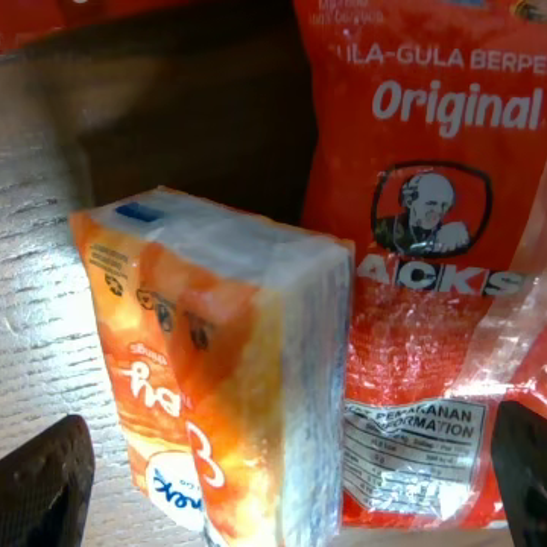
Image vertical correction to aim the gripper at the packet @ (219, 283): Up.
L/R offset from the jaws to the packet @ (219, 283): Left 0.8 cm.
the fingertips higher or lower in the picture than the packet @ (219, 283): Lower.
